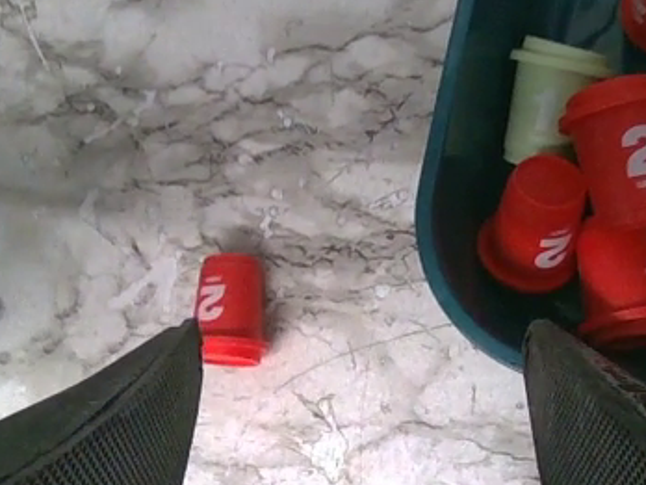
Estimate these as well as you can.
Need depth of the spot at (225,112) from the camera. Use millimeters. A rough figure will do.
339mm

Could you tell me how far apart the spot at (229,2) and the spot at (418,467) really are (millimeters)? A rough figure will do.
224mm

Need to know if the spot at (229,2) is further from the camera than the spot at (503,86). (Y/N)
Y

